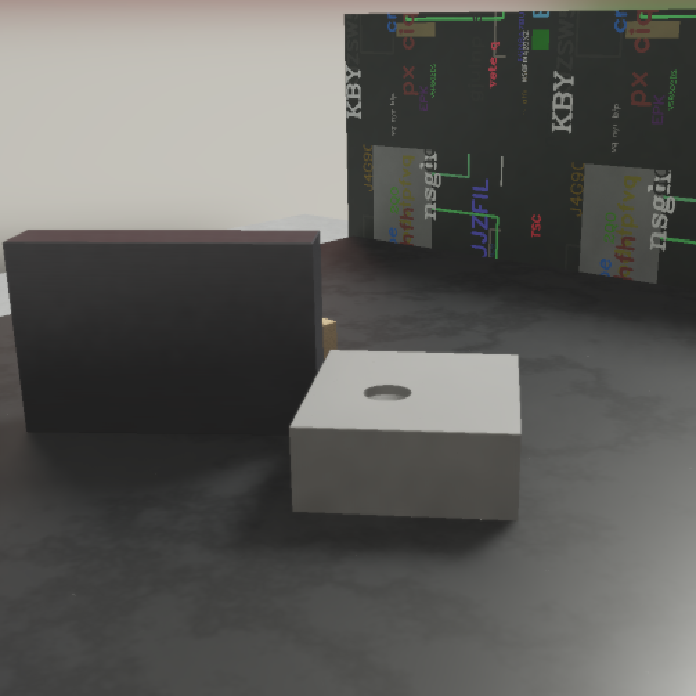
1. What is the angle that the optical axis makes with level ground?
Approx. 17 deg.
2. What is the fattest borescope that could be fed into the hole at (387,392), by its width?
Approx. 1.1 in.
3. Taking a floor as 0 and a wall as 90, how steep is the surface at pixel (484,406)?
Approx. 0 deg.
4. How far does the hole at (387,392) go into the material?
Approx. 0.2 in.
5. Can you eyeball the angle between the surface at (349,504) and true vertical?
Approx. 0 deg.
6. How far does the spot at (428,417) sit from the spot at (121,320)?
Approx. 8.4 in.
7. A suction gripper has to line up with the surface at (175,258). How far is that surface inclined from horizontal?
Approx. 90 deg.
